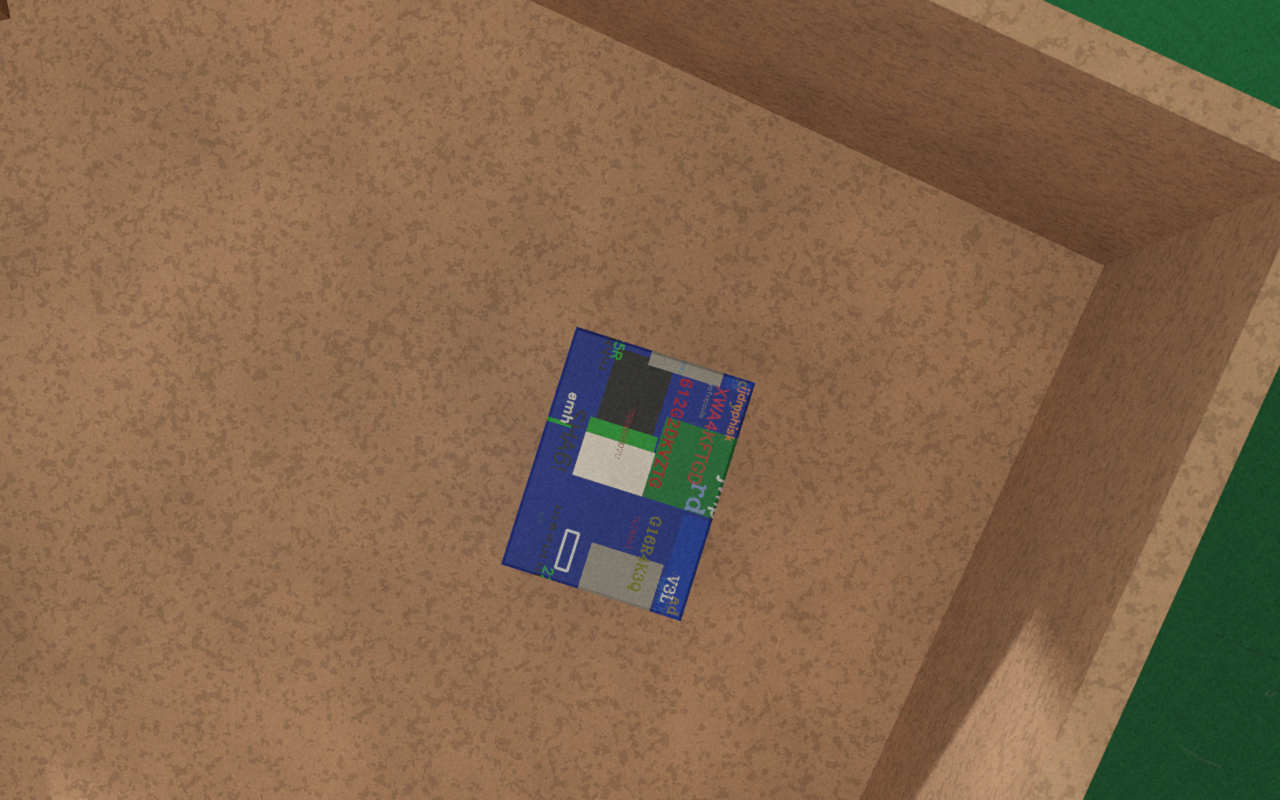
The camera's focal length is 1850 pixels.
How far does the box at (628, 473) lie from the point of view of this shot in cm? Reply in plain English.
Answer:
Approximately 48.5 cm.
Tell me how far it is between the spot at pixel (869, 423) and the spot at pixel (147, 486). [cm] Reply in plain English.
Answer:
I get 21.1 cm.
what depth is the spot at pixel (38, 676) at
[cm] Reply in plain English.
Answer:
53.6 cm.
